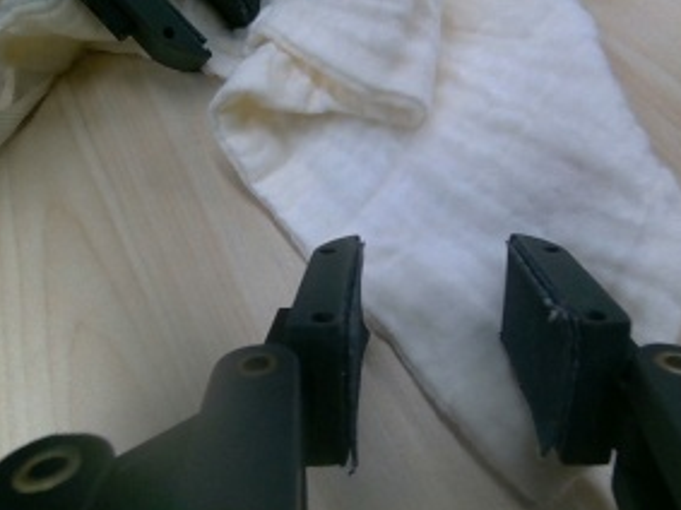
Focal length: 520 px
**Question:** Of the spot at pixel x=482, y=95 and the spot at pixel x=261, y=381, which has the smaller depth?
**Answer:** The spot at pixel x=261, y=381

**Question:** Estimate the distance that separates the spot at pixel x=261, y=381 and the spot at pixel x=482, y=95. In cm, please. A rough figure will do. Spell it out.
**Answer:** Eight centimetres

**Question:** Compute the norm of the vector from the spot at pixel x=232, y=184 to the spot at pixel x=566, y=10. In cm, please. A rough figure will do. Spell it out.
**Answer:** Nine centimetres

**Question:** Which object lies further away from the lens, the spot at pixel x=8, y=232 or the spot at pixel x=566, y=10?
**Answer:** The spot at pixel x=8, y=232

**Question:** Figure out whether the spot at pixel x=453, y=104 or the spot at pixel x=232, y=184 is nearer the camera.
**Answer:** The spot at pixel x=453, y=104

